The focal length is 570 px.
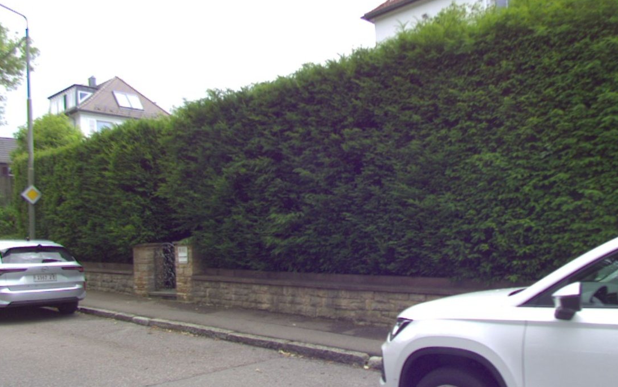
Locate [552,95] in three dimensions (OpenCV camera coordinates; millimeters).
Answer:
(2823, -1104, 6422)

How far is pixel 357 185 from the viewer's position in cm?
862

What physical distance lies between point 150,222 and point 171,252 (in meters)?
0.80

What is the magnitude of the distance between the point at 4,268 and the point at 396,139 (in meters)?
7.25

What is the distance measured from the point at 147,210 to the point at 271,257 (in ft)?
13.9

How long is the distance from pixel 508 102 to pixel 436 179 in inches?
52.8

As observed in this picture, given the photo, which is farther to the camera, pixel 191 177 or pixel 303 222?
pixel 191 177

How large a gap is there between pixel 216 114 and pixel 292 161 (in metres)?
2.38

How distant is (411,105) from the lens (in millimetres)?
8009

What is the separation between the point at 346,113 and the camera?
8.68 metres

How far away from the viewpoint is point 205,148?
11.2 metres

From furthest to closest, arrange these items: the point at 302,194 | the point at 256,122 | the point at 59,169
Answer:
the point at 59,169
the point at 256,122
the point at 302,194

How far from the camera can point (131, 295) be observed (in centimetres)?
1323

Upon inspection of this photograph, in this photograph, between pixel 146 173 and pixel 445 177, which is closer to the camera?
pixel 445 177

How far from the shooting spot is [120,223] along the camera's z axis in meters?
13.3

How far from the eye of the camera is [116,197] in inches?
521

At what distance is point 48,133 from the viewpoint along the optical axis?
112ft

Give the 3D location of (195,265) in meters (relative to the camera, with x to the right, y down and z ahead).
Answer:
(-2.28, 1.43, 11.58)

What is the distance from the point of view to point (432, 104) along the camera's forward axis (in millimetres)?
7535

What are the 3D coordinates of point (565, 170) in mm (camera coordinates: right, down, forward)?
(2870, -255, 6157)

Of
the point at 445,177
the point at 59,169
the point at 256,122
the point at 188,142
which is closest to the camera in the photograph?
the point at 445,177

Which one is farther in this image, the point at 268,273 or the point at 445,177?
the point at 268,273

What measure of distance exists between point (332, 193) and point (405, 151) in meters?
1.37
